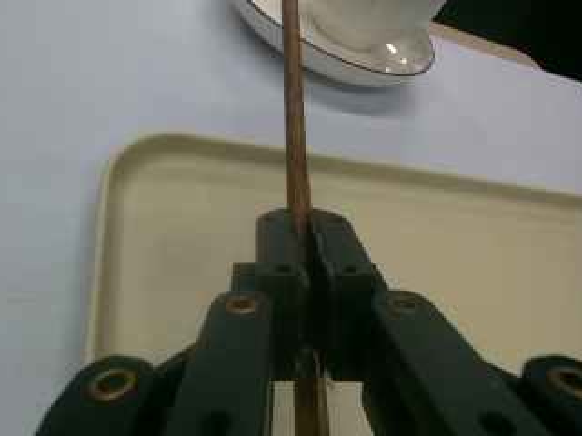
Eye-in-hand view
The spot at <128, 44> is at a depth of 8.8 in.
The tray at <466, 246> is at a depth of 9.3 in.
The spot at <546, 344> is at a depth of 8.5 in.
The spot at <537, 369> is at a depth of 2.4 in.
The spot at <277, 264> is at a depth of 3.1 in.
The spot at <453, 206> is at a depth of 10.0 in.
